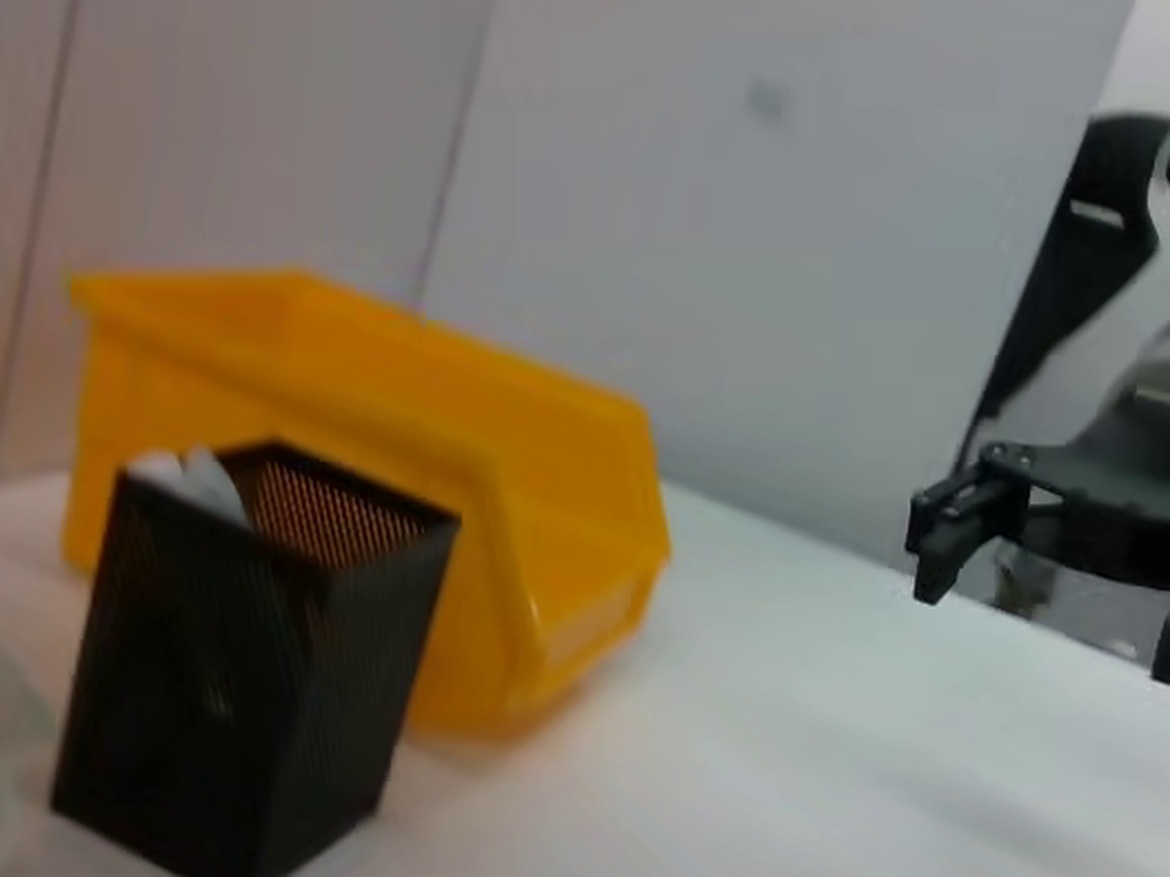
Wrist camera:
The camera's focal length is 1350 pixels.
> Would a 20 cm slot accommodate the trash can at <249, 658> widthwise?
yep
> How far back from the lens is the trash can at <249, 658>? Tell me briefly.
37.1 cm from the camera.
